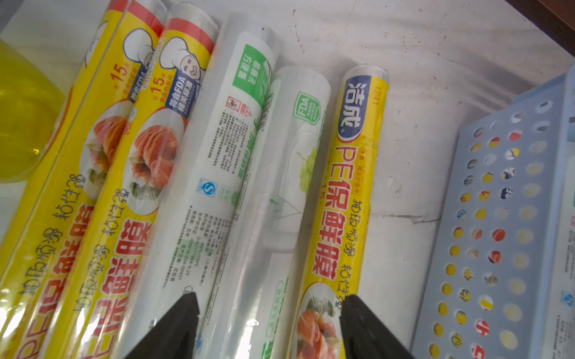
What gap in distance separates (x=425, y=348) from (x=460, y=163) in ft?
0.512

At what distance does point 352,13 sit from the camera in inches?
9.10

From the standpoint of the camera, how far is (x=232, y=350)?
0.412 feet

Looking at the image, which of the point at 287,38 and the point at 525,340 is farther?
the point at 287,38

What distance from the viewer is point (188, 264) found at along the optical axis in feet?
0.424

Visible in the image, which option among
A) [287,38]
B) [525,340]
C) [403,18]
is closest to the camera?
[525,340]

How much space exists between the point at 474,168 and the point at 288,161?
172 mm

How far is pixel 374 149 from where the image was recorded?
17.2cm

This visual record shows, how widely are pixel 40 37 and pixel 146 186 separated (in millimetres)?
161

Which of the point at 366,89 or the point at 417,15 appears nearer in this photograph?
the point at 366,89

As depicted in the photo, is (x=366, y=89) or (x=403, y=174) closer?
(x=366, y=89)

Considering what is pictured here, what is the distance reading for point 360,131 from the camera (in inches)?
6.75

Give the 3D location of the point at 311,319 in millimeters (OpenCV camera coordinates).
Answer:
(16, 91, 153)

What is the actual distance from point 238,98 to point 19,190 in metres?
0.174

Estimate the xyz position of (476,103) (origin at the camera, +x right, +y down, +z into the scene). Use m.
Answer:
(0.196, -0.074, 0.245)

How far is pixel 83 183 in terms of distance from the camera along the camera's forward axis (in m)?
0.137

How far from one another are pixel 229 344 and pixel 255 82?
157mm

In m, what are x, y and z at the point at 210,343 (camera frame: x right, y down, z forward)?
(-0.046, 0.091, 0.126)

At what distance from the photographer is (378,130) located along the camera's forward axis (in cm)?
17.6

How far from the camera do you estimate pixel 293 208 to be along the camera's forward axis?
0.483 feet

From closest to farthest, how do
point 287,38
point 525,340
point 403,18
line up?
point 525,340 → point 287,38 → point 403,18

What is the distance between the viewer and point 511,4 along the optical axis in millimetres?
275

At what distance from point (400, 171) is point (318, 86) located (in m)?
0.115
